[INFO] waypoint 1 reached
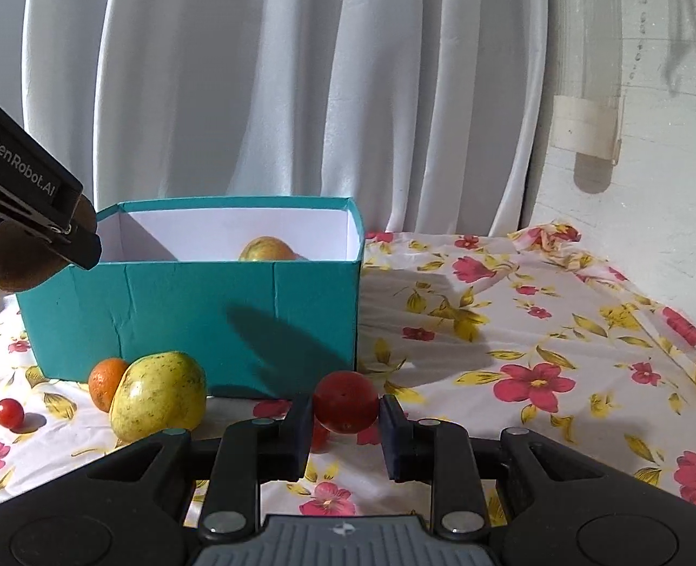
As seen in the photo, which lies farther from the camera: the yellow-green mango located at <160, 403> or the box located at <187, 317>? the box
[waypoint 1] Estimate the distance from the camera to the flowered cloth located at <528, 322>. about 41.8cm
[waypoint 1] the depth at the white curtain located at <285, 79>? about 51.8cm
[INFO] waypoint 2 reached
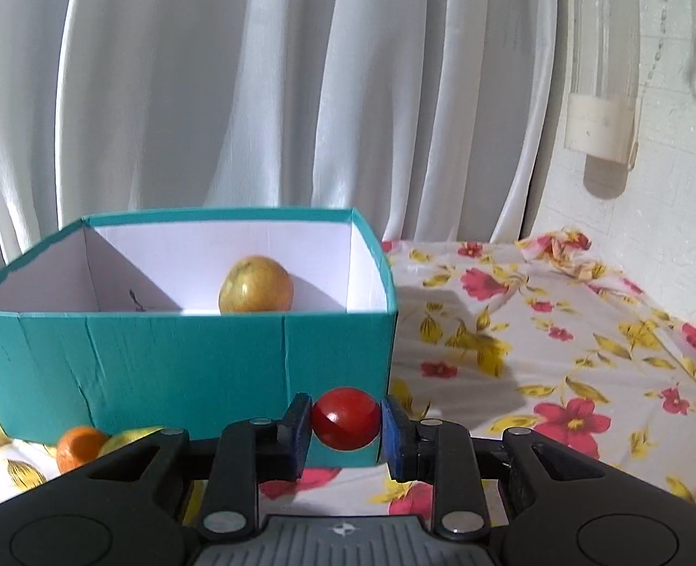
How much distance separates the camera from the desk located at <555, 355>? about 35.8cm
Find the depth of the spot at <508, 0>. about 48.4cm
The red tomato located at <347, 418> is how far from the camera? about 12.8cm
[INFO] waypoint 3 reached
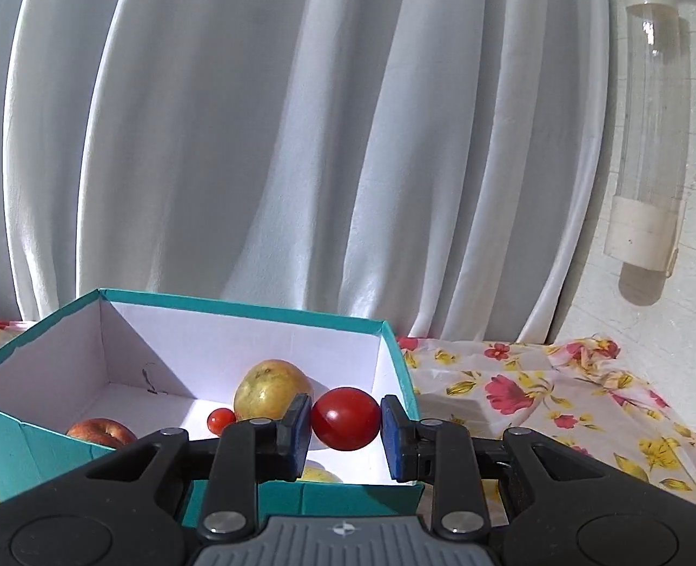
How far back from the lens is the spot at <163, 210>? about 44.0cm
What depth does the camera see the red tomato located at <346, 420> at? about 12.8cm
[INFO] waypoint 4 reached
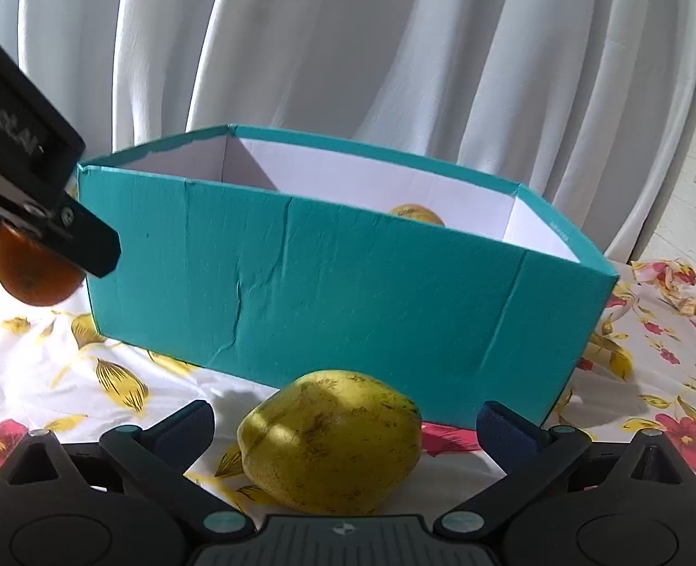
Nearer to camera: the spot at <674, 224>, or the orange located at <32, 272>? the orange located at <32, 272>
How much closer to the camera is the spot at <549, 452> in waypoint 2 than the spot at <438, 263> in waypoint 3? 45.9cm
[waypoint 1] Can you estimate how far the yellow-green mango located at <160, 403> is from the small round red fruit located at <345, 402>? about 14.2cm
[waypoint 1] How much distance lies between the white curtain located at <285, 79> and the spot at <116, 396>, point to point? about 47.2cm
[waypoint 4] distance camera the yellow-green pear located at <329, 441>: about 12.8cm
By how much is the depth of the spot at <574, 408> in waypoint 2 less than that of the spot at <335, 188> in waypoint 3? 20.6cm
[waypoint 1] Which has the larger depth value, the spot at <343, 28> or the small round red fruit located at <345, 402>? the spot at <343, 28>
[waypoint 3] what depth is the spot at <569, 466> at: about 6.9cm
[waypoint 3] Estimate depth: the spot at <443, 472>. about 7.1cm
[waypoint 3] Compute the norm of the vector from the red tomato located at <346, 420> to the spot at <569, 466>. about 7.6cm
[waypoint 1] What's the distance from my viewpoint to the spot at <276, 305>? about 25.7cm
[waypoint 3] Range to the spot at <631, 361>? about 47.4cm
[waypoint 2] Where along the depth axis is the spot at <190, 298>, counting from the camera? about 39.4cm
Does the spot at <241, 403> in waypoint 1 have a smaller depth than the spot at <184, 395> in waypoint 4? nope
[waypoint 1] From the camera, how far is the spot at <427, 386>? about 31.2cm
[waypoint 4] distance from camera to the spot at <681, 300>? about 44.2cm
